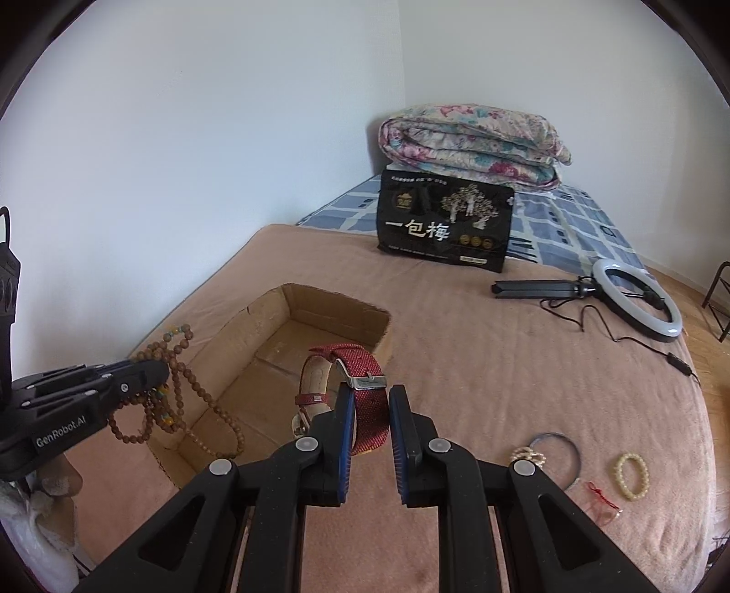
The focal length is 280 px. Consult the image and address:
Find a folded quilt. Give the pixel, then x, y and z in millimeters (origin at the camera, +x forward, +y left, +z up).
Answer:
(475, 137), at (824, -398, 661)

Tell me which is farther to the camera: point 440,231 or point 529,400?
point 440,231

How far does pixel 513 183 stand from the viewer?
2.868ft

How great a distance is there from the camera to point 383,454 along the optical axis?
0.800ft

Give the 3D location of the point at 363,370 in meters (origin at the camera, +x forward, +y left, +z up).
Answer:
(0.122, 0.002, -0.024)

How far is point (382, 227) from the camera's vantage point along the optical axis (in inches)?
19.03

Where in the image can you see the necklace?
(183, 388)

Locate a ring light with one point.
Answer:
(639,301)

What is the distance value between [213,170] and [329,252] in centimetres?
30.2

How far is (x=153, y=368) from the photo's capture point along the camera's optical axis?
0.142m

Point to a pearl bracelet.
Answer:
(632, 475)

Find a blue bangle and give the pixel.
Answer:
(573, 456)

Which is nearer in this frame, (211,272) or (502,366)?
(502,366)

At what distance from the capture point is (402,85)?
3.561 ft

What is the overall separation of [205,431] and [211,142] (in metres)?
0.517

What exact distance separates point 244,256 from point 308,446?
1.817ft

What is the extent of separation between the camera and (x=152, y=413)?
14.5 cm

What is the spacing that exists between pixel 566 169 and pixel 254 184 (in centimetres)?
147.1

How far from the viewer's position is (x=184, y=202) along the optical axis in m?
0.413

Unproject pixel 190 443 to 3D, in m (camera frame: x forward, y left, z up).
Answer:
(0.242, 0.194, -0.139)

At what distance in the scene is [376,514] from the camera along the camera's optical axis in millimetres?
199

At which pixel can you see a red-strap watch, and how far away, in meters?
(361, 374), 0.120 meters

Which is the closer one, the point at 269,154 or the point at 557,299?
the point at 557,299
